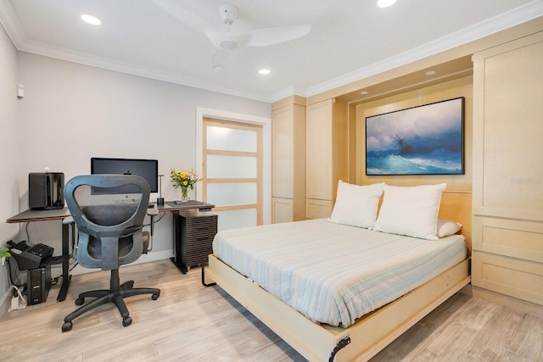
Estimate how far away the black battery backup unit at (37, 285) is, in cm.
225.4
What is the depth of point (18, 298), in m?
2.201
